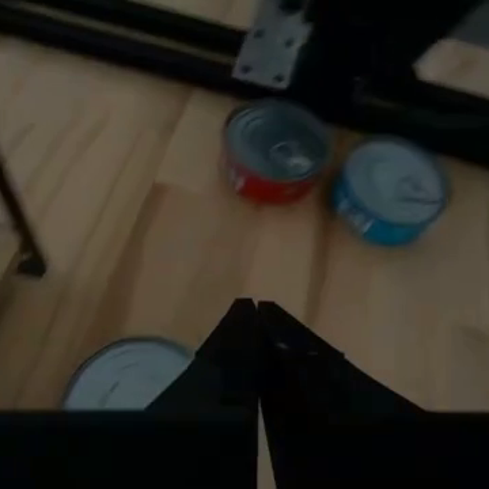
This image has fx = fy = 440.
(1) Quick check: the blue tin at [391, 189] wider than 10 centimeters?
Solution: no
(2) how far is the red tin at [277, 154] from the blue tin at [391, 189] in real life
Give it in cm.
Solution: around 9.0 centimeters
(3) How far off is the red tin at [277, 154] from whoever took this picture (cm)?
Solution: around 33.7 centimeters
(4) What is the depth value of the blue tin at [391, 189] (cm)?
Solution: around 33.1 centimeters
